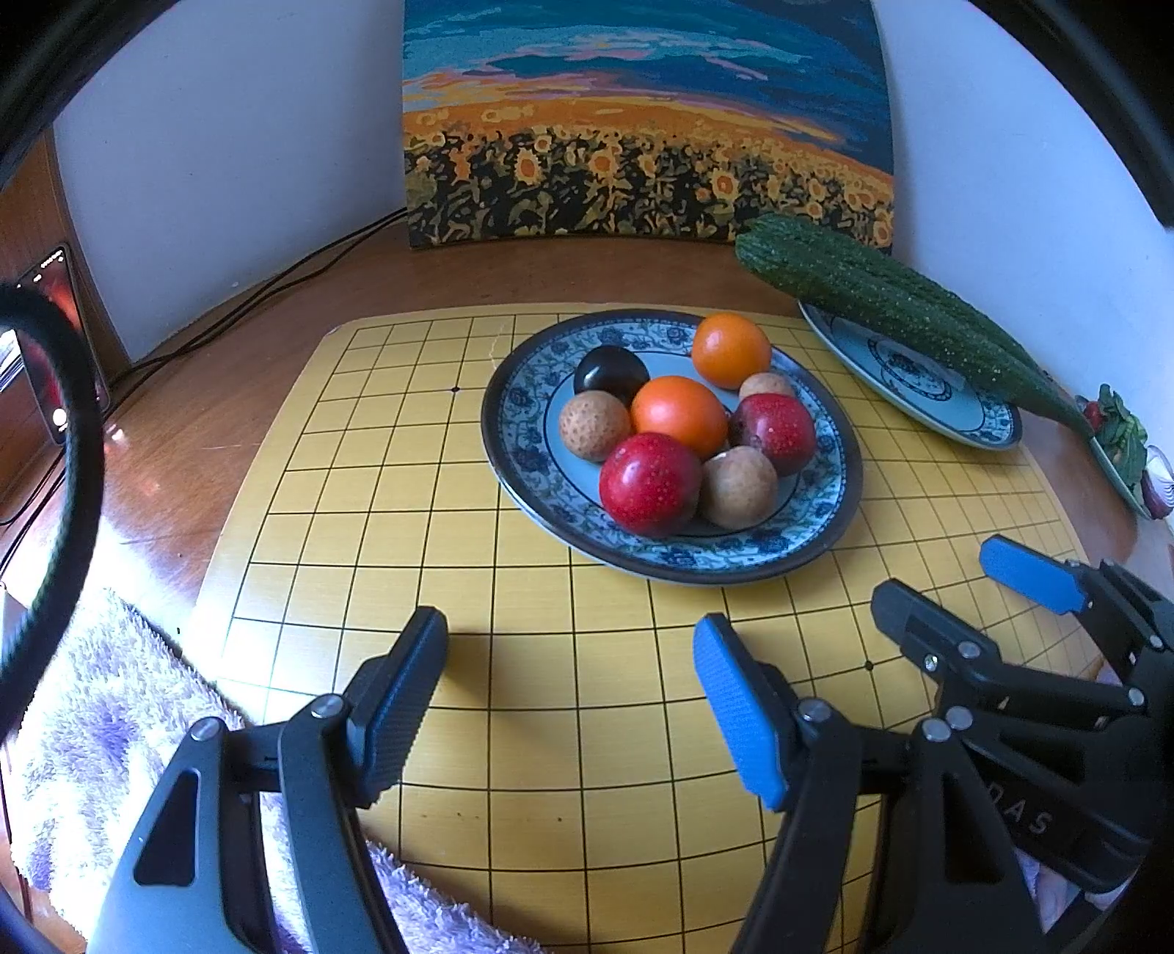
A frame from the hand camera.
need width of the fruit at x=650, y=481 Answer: 2.8 cm
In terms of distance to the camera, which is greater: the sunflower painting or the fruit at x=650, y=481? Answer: the sunflower painting
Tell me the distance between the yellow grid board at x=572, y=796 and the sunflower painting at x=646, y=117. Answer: 43.7 cm
